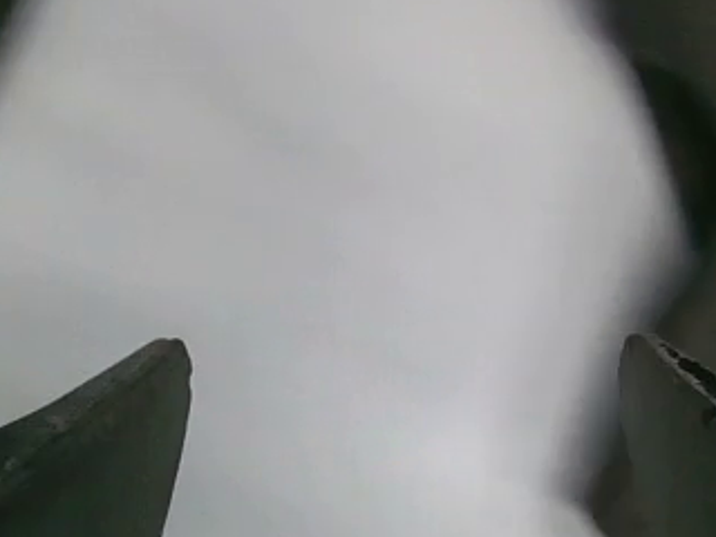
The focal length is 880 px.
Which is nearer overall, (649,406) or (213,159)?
(649,406)

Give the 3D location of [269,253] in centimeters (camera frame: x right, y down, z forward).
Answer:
(-2.7, -0.5, 27.1)

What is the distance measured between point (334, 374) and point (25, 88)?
5.08 inches

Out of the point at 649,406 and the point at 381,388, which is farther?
the point at 381,388

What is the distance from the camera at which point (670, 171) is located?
0.257m

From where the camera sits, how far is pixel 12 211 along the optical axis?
10.84 inches

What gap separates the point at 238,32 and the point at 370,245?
2.95 inches

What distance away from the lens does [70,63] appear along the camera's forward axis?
266 millimetres

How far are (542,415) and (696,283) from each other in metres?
0.064

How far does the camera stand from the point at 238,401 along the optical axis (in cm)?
28.0

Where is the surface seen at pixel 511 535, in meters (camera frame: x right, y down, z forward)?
(0.050, 0.087, 0.282)

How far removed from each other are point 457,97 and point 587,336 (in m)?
0.085

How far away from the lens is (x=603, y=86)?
10.03 inches

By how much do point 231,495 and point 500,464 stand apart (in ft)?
0.288

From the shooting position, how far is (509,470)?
27.8 centimetres

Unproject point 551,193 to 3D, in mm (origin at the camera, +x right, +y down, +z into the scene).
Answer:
(59, -23, 262)

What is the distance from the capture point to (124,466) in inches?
4.58

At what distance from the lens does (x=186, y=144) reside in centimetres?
26.7

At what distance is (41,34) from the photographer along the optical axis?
0.871ft

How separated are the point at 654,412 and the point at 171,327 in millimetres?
183
